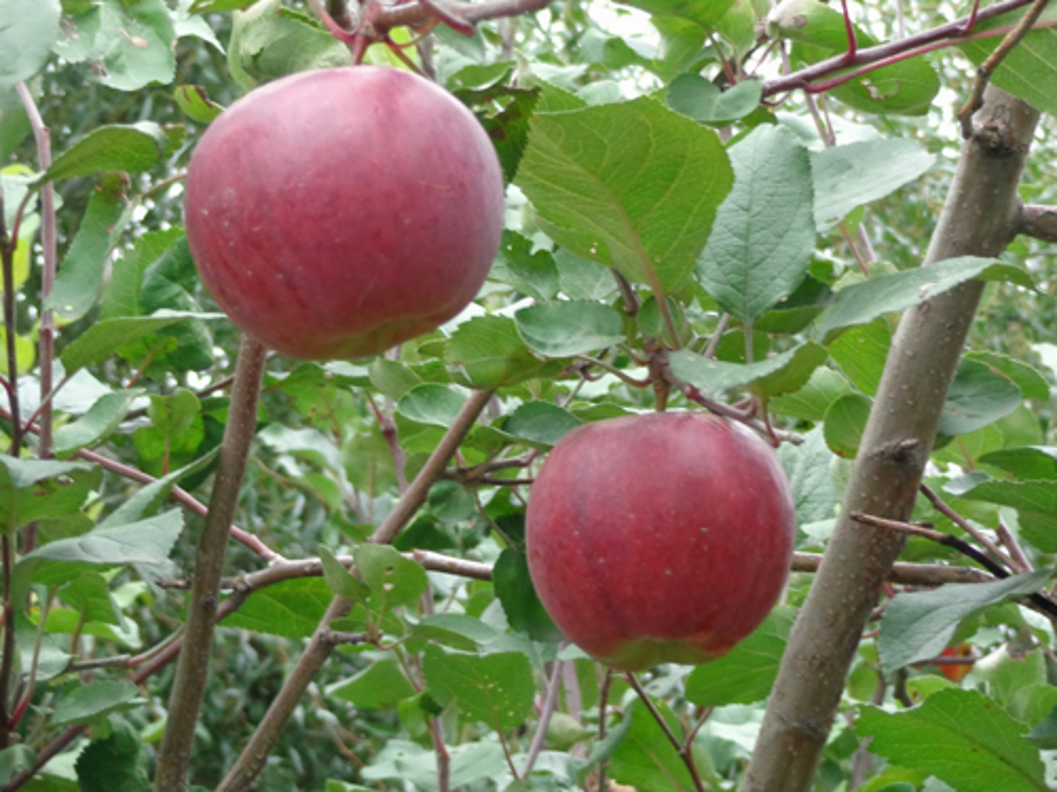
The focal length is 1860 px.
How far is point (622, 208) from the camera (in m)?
0.507
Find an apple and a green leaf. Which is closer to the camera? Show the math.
Apple: at (345, 210), depth ~ 43.6 cm
Green leaf: at (626, 186), depth ~ 49.9 cm
Depths: 43.6 < 49.9
Closer: apple
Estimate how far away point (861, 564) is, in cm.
59.3
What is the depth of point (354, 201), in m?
0.436
